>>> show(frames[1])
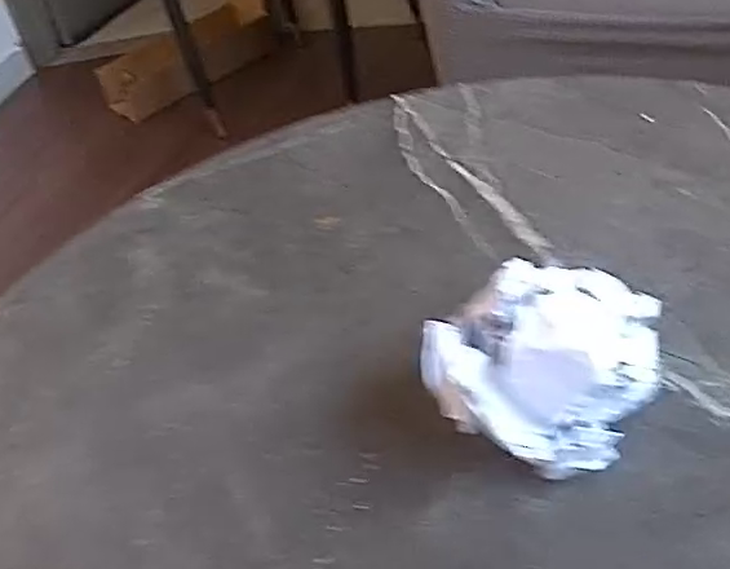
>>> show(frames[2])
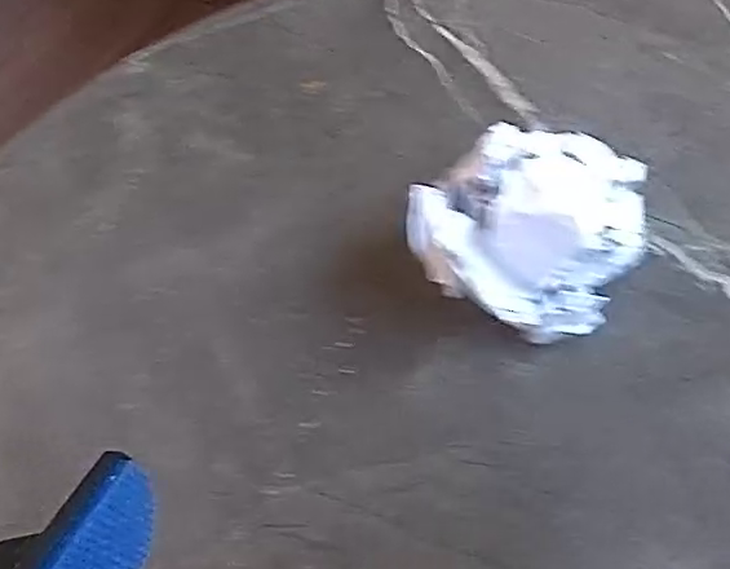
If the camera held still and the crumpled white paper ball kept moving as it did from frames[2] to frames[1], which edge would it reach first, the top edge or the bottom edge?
the bottom edge
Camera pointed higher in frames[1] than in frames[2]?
yes
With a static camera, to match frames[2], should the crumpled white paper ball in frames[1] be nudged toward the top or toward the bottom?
toward the top
